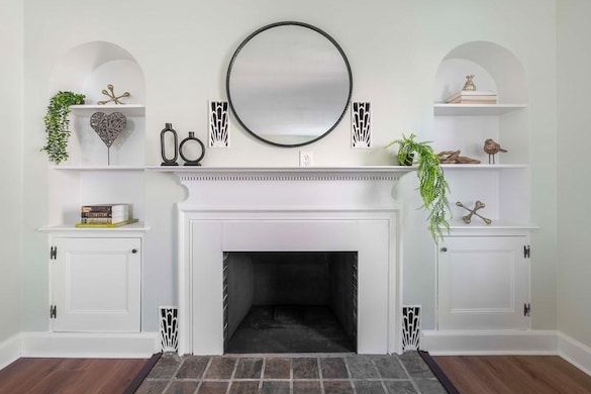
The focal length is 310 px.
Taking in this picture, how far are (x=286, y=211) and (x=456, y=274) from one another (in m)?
1.26

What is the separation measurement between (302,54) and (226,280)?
165cm

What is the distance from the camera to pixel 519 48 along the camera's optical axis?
7.00 ft

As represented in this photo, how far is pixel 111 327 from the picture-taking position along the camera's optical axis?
212 cm

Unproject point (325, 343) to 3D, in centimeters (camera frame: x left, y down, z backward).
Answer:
(-21, 102, -217)

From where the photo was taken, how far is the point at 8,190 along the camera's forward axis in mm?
2013

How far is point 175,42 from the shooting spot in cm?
208

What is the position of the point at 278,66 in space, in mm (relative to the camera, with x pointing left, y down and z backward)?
(117, -892, -2085)

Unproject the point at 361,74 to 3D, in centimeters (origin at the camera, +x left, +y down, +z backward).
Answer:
(-45, -84, -211)

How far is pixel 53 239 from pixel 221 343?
1362 mm

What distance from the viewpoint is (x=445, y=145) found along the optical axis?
241 centimetres

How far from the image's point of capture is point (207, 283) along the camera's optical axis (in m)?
2.08

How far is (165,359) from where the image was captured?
80.3 inches

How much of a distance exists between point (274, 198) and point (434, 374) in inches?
57.1

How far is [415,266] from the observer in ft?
7.04

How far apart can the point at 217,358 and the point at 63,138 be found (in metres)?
1.82

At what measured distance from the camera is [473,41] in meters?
2.13

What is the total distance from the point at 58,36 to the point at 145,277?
1758mm
